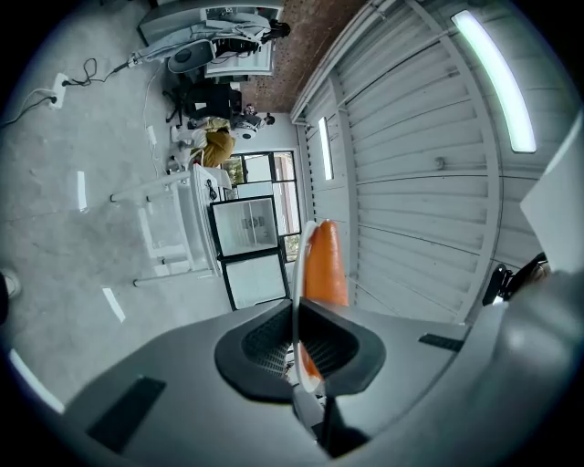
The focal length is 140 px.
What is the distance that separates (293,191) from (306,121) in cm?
208.8

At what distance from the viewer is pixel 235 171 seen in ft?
11.748

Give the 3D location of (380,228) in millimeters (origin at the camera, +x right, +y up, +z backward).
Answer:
(1347, 49, -1907)

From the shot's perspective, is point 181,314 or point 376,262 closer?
point 181,314

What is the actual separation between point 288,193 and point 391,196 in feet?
9.436

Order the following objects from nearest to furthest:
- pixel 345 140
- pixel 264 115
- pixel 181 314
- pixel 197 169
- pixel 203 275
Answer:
pixel 197 169 → pixel 203 275 → pixel 181 314 → pixel 345 140 → pixel 264 115

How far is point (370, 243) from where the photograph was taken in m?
2.158

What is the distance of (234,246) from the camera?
1.093 meters

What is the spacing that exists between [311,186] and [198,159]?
2.974 m

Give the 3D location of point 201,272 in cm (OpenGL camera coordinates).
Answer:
(-65.8, -29.2, -86.2)

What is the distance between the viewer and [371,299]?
2260 mm

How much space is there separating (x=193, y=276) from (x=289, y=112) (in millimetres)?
4573

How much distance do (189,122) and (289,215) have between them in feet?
11.119

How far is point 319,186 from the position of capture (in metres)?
3.417

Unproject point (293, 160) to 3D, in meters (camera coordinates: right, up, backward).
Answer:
(0.010, 2.151, -3.860)

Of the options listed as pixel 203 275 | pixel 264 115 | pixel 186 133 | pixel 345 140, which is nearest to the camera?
pixel 203 275

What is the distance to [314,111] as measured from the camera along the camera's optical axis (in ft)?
9.127

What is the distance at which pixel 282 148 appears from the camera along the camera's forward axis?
3574mm

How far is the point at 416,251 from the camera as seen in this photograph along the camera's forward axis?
1384 millimetres

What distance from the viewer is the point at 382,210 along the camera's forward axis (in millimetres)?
1810

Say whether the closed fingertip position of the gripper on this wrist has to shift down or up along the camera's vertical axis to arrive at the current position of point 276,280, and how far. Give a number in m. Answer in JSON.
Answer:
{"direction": "down", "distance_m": 0.312}

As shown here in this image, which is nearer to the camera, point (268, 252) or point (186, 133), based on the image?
point (268, 252)

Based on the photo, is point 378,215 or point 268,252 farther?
point 378,215

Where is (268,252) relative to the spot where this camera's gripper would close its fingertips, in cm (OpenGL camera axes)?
(-18.4, -9.6, -87.1)

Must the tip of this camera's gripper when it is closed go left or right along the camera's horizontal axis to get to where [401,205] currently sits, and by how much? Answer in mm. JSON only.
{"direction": "right", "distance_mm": 1394}

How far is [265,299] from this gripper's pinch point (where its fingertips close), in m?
0.972

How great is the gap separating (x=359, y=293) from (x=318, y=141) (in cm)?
359.2
